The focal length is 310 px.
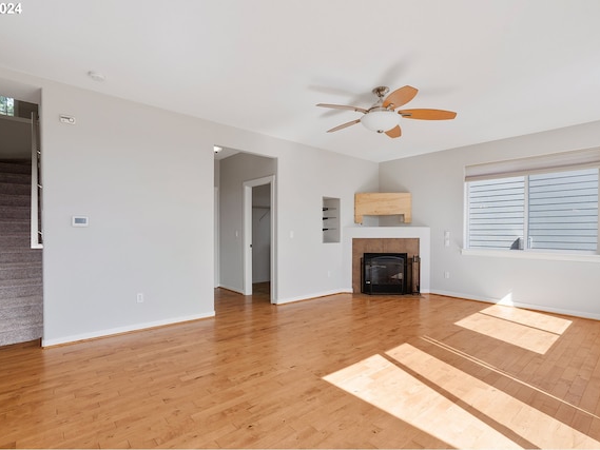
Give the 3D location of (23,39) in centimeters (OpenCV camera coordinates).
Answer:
(-215, -145, 251)

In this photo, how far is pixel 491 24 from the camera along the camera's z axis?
2.15m

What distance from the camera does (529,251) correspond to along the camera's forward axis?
463 cm

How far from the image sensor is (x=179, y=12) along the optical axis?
2.13 meters

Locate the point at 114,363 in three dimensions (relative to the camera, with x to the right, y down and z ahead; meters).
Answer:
(-1.64, 1.23, 2.83)

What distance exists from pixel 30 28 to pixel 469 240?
6.09 metres

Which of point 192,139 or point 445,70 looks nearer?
point 445,70

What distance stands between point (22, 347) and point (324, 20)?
13.6 ft

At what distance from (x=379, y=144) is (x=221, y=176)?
3.15 m

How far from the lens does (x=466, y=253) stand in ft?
17.3

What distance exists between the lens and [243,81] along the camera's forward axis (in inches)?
123

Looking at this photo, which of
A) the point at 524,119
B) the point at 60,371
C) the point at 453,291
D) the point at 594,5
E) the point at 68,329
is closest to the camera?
the point at 594,5

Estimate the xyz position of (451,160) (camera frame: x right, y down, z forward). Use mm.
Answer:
(2727, -1152, 5493)

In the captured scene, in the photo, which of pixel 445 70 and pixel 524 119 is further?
pixel 524 119

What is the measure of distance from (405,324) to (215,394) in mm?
2523

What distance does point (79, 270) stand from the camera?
3367 mm

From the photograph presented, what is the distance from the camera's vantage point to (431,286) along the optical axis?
5.75m

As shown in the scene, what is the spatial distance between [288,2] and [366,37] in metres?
0.66

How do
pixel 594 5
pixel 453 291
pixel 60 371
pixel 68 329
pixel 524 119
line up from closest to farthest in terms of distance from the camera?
pixel 594 5 → pixel 60 371 → pixel 68 329 → pixel 524 119 → pixel 453 291

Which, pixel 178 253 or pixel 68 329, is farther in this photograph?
pixel 178 253

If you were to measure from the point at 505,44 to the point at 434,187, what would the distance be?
3553mm

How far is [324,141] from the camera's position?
16.9ft

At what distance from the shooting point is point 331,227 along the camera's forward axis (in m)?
6.02
